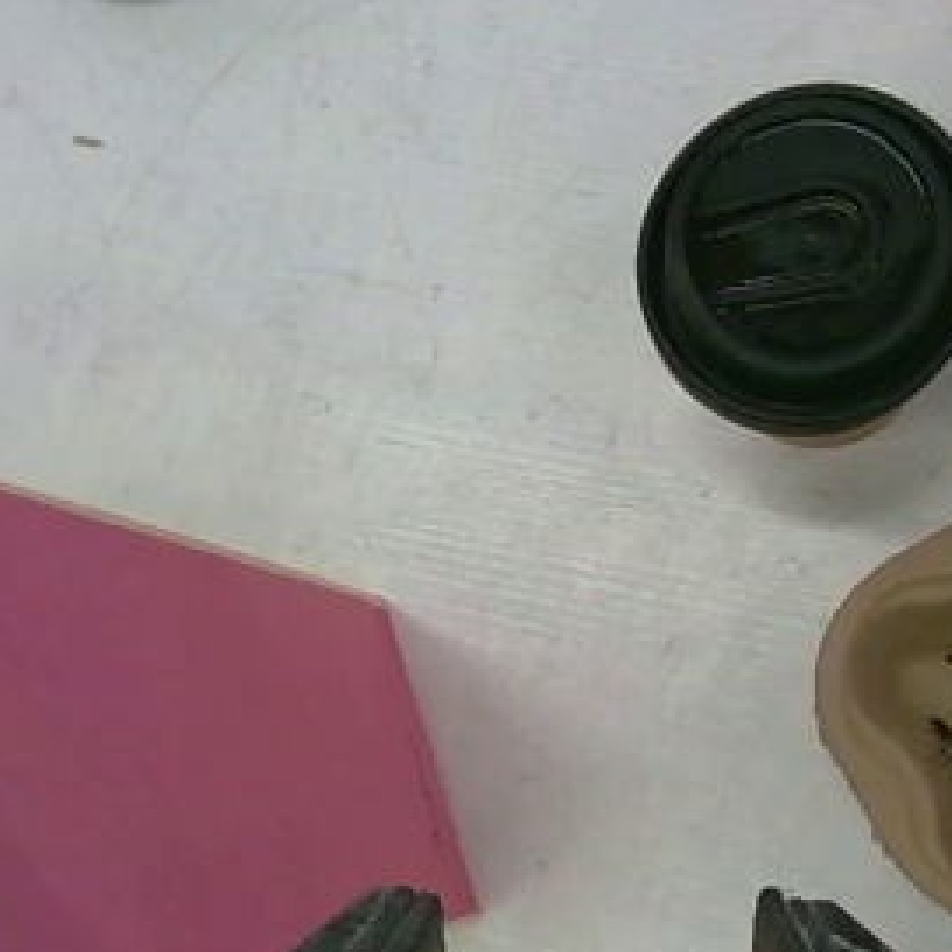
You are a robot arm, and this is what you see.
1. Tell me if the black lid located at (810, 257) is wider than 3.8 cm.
yes
